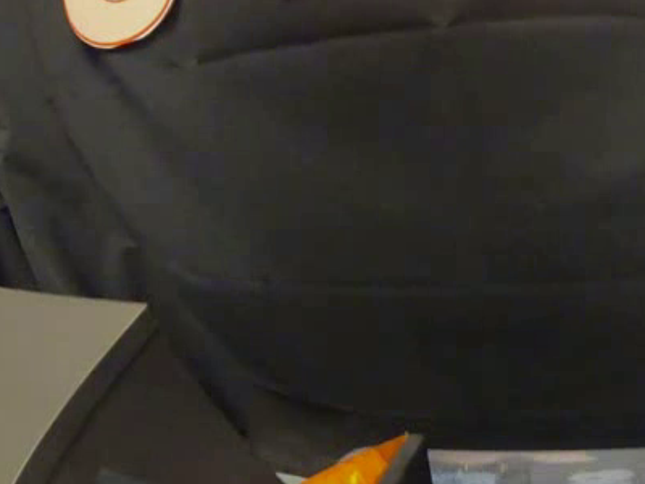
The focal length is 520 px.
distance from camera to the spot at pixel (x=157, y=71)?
It's about 69 centimetres away.
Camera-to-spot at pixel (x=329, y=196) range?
Roughly 69 centimetres from the viewpoint.
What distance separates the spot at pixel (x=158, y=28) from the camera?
65 centimetres, roughly.
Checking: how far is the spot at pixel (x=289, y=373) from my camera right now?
Around 95 centimetres.
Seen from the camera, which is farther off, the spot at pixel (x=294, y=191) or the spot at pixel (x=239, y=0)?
My answer is the spot at pixel (x=294, y=191).
